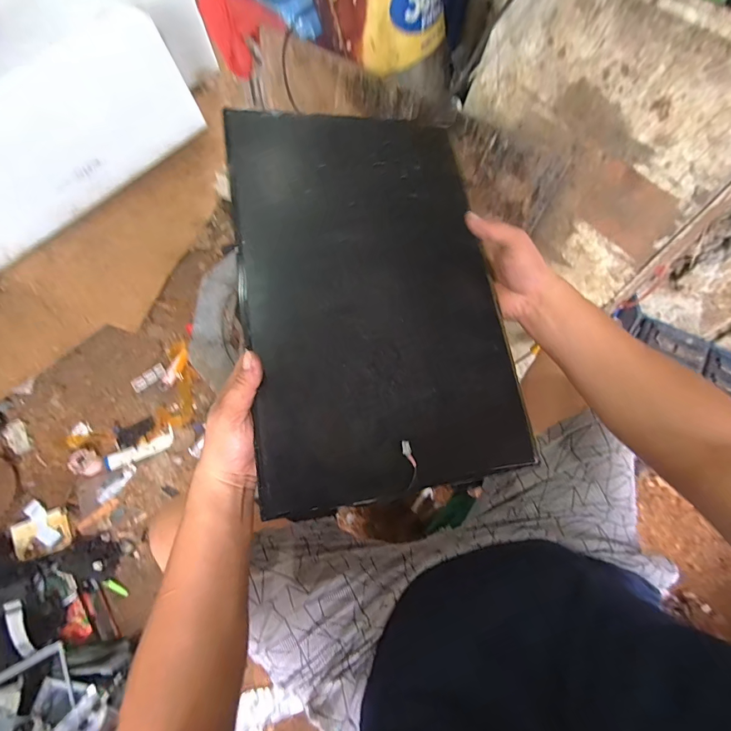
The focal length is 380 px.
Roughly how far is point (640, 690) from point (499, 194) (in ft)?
2.386

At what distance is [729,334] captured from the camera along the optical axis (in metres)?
0.847

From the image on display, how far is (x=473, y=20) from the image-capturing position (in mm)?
888

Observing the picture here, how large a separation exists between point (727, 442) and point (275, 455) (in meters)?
0.373

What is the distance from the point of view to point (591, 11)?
565 millimetres

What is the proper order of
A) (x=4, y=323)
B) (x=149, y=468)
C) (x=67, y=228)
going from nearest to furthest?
(x=149, y=468)
(x=4, y=323)
(x=67, y=228)

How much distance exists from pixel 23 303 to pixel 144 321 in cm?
34.2

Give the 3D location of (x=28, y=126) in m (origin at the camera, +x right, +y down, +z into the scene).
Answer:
(-0.970, -0.689, 1.096)

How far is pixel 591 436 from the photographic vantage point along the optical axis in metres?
0.470

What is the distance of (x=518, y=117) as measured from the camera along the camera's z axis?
27.45 inches

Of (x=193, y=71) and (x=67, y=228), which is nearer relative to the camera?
(x=67, y=228)

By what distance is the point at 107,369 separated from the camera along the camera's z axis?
1.047 meters

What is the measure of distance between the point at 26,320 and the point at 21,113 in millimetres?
595

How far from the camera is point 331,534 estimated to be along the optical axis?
0.501 meters

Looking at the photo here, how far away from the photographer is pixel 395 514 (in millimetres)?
893

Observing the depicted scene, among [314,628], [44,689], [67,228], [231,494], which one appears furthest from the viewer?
[67,228]

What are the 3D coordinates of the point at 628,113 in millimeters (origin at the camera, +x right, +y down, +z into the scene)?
(392, -377, 569)

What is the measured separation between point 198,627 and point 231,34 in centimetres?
113.5

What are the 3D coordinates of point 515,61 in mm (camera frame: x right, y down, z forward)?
(264, -536, 672)

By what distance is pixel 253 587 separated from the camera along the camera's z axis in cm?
42.0

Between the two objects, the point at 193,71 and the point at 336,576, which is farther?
the point at 193,71

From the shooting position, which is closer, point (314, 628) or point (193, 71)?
point (314, 628)

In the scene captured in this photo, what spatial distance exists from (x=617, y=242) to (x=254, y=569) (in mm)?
735
